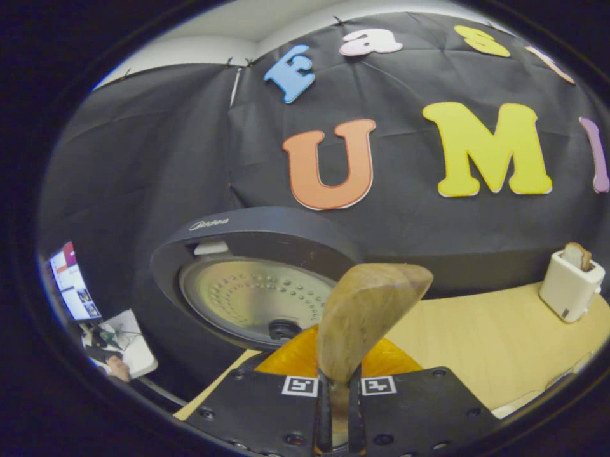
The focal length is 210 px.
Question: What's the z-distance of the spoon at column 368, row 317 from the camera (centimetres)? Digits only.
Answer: 7.1

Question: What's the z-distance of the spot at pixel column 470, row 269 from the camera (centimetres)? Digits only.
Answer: 46.3

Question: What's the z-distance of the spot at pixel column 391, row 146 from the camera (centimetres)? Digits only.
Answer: 55.1

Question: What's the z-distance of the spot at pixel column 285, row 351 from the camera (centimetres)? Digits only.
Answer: 9.5

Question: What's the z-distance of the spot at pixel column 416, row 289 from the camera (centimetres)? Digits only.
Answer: 6.8

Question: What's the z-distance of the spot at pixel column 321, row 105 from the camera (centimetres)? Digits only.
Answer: 66.2

